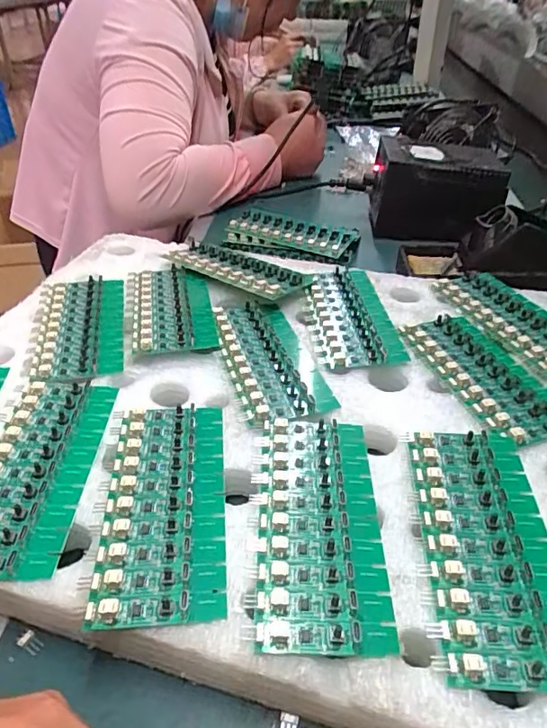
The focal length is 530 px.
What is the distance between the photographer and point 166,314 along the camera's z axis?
42.0 cm

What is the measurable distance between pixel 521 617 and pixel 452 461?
0.294 ft

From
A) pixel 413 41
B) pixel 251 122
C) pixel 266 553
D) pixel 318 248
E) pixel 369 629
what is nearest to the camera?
pixel 369 629

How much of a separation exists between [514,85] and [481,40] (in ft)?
1.69

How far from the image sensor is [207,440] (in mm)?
321

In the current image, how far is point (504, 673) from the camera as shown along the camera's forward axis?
0.708 ft

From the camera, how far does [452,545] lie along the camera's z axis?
25.9 cm

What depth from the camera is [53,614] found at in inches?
9.71

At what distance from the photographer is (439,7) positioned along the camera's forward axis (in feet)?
3.90

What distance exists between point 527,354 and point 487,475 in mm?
134

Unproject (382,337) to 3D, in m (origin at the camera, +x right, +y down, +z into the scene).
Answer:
(0.084, -0.020, 0.404)

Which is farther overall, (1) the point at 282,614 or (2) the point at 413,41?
(2) the point at 413,41

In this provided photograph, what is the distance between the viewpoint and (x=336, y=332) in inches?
16.03

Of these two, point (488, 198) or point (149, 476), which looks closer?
point (149, 476)

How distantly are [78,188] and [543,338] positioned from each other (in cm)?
69.3

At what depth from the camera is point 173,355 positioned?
38.2 centimetres

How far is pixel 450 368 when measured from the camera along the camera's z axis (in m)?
0.37

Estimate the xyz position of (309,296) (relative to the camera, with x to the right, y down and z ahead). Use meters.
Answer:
(0.031, -0.058, 0.451)

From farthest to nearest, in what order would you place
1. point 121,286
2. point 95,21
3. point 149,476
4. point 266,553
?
point 95,21, point 121,286, point 149,476, point 266,553

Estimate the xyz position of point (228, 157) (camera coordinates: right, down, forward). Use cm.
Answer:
(-6.0, -27.9, 71.1)

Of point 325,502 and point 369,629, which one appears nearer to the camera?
point 369,629

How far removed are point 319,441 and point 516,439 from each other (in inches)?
4.69

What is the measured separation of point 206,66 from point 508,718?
31.43 inches
